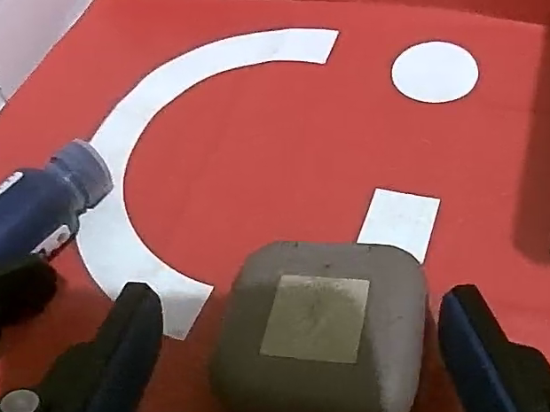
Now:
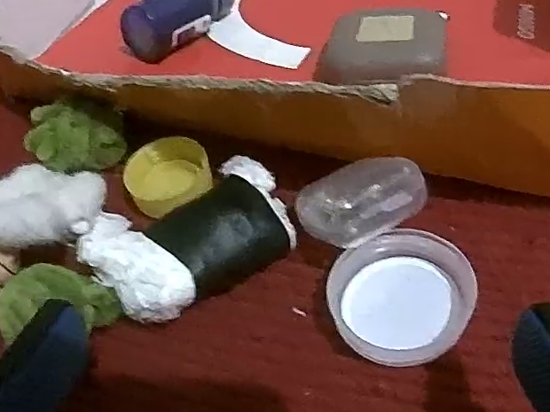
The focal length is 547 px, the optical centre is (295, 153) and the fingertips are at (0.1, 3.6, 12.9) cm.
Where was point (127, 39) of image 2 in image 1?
out of view
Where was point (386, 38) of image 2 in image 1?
[308, 354]
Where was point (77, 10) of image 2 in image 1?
out of view
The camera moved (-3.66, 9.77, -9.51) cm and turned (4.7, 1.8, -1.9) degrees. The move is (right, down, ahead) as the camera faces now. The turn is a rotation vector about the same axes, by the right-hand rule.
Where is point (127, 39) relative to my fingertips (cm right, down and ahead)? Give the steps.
Same point in image 1: out of view, so can't triangulate
Depth by eye ≈ 23.9 cm
Right of the camera ≈ -7.7 cm
Down from the camera ≈ -5.2 cm
Offset = (right, down, depth) - fingertips = (-7.7, -5.2, 23.9) - (0.1, 3.6, 12.9) = (-7.8, -8.8, 11.0) cm
Between the fingers? no
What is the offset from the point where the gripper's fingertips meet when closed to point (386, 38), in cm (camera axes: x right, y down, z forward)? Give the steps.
Same point in image 1: (308, 354)
Lens distortion: small
With the camera's turn undone = (308, 354) rotated by (-4.7, -1.8, 1.9) degrees = (283, 407)
Disparity in y = 407 - 38 = 369 px
Pixels from centre = 407 - 153 = 254 px
Depth = (focal length * move down - pixels from centre * move ahead) / disparity = (547 * 9.77 - 254 * (-9.51)) / 369 = (5344.19 - (-2415.54)) / 369 = 7759.73 / 369 = 21.0 cm
Right of the camera = (x - centre x) * depth / focal length = (386 - 295) * 21.0 / 547 = 3.5 cm
Down from the camera = (y - centre y) * depth / focal length = (38 - 153) * 21.0 / 547 = -4.4 cm
Offset = (right, down, depth) - fingertips = (3.5, -4.4, 21.0) - (0.1, 3.6, 12.9) = (3.4, -8.0, 8.1) cm
Between the fingers? no
